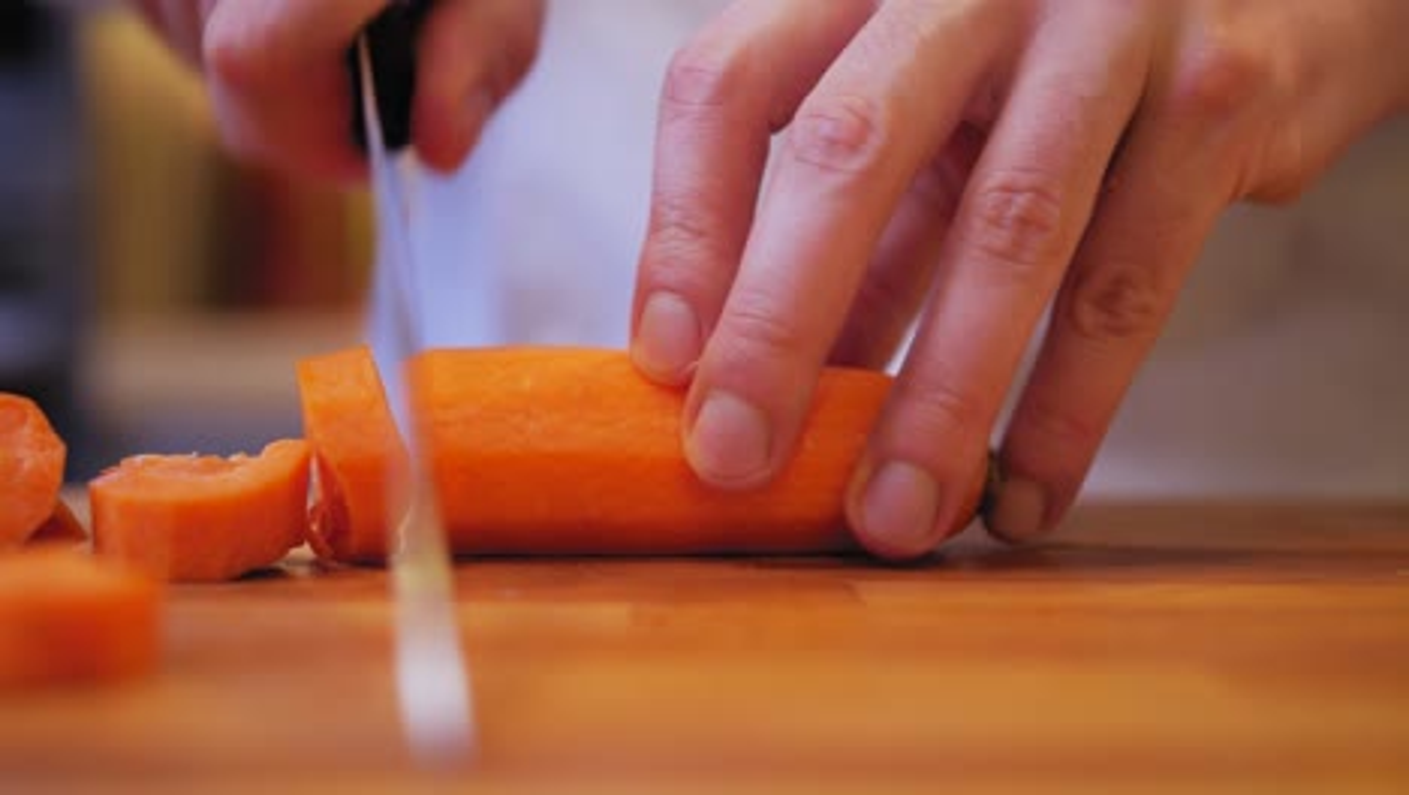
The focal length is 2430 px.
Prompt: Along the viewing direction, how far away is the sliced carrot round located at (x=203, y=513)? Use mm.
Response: Its depth is about 342 millimetres.

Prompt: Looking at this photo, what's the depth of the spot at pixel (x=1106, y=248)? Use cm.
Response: Approximately 39 centimetres.

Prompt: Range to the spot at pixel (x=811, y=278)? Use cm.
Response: 36 centimetres or so.

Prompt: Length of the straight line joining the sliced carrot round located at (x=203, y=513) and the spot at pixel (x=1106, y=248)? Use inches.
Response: Around 6 inches.

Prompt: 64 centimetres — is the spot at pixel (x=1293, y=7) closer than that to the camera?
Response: yes

